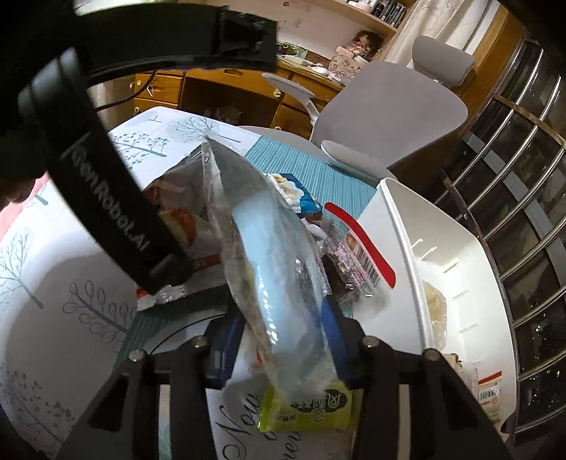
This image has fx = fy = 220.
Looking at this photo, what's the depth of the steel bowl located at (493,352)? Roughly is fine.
Not in this picture

what is distance of the blue pack located at (304,200) to the camera
Roughly is fine.
About 24 centimeters

Give the pixel coordinates of the green pack.
(307,410)

How far is the point at (151,315) from where the picture was taken? Roughly is fine.
About 14 centimeters

Locate the white bin with one point.
(399,226)

The point at (131,382) or the grey chair located at (389,106): which one is farther away from the camera?
The grey chair located at (389,106)

